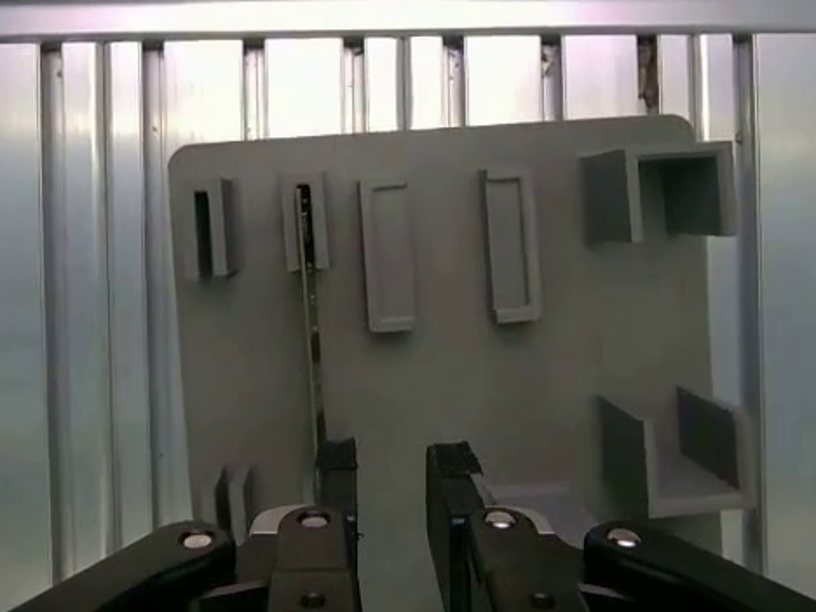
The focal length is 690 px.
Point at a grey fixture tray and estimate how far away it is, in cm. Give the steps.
Pixel: (482, 311)
Edge pixels: (185, 387), (707, 355)
Size in the image = √((707 − 185)² + (387 − 355)²) = 523 px
Real size ≈ 20.5 cm
Depth = focal length × real size ÷ size in the image = 690 × 20.5 ÷ 523 = 27.0 cm
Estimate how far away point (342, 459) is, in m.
0.14
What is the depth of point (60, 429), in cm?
27.3
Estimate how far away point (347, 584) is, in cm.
9.1
